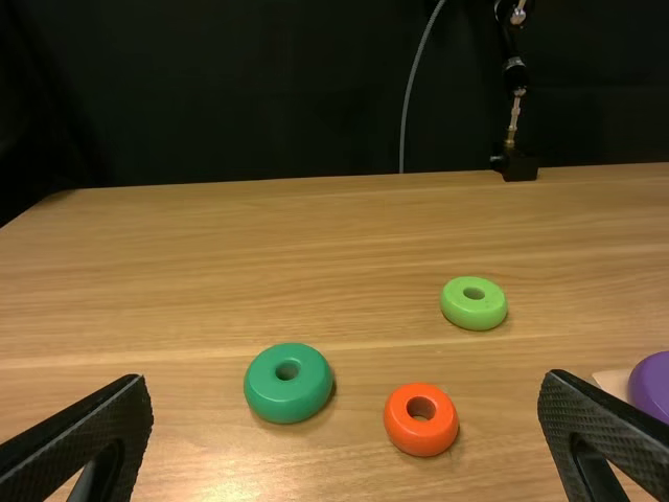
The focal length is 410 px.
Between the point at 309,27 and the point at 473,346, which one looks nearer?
the point at 473,346

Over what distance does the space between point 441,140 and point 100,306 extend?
0.566m

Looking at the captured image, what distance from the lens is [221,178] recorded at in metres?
0.724

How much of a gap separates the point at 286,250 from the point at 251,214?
0.338 ft

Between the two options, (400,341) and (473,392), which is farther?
(400,341)

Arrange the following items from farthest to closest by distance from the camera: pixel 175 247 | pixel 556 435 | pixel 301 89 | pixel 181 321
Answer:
pixel 301 89 → pixel 175 247 → pixel 181 321 → pixel 556 435

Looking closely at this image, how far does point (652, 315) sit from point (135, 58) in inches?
28.49

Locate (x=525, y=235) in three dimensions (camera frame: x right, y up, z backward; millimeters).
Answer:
(204, 14, -444)

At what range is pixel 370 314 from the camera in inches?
13.49

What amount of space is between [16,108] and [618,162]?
981mm

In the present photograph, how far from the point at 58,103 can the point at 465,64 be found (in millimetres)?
647

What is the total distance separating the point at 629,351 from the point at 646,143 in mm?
625

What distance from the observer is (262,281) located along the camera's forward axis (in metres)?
0.389

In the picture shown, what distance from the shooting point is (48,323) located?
34.5cm

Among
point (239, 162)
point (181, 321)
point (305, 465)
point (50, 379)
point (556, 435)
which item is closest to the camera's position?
point (556, 435)

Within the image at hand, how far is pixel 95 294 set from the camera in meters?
0.380

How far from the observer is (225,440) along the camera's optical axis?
0.246m

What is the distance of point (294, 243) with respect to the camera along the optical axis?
44.8 cm

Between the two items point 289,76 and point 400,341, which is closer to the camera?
point 400,341

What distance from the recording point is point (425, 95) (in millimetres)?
660

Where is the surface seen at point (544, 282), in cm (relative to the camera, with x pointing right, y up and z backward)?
(18.8, -3.1, -37.0)

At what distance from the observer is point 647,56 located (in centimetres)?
66.7

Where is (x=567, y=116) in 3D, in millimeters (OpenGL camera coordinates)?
(406, 234, -717)
